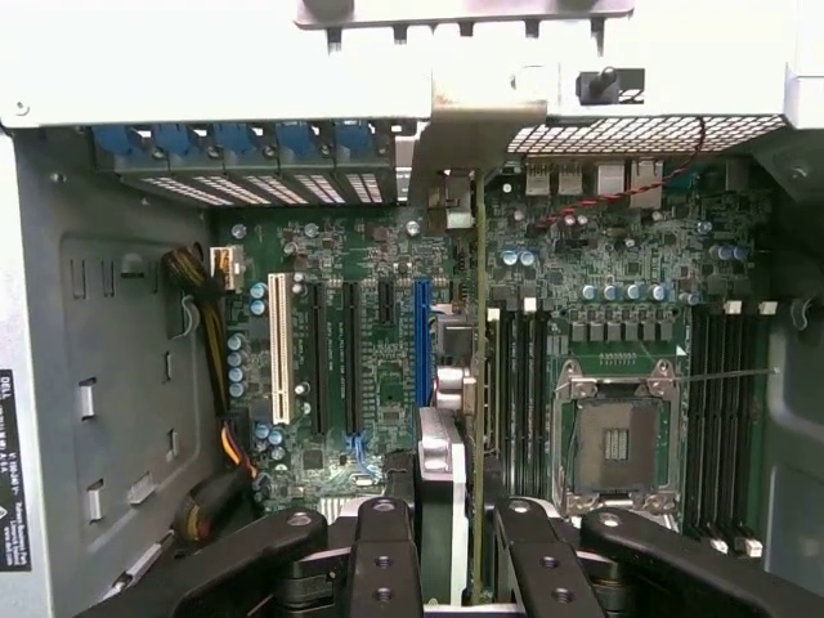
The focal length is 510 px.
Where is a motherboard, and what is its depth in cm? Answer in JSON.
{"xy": [374, 425], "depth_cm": 29.8}
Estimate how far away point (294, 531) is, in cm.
9.5
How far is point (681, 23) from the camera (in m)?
0.14
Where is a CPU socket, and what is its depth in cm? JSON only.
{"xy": [618, 444], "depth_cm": 30.0}
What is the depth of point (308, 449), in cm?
29.8
